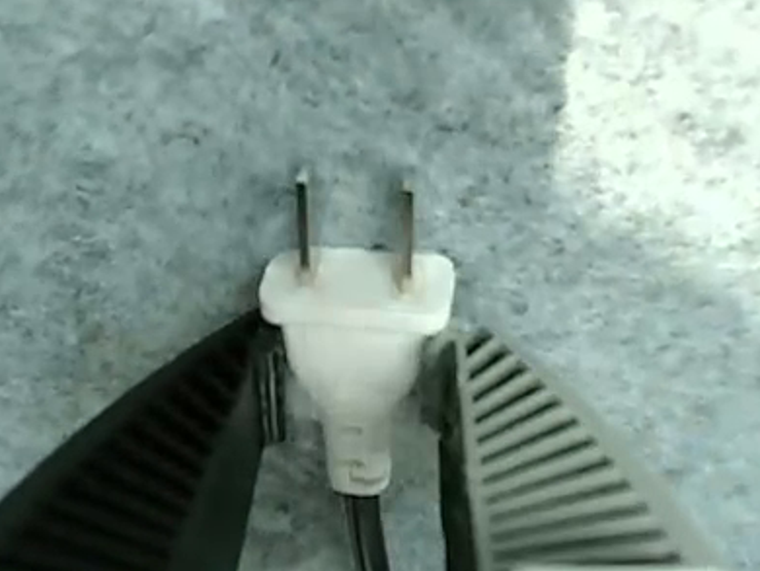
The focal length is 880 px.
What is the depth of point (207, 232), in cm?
11.7
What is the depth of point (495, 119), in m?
0.104
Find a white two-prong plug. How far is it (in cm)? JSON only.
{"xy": [357, 306], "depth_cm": 11.2}
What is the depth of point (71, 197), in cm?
11.6
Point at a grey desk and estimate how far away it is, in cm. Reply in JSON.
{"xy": [4, 36], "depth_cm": 10.4}
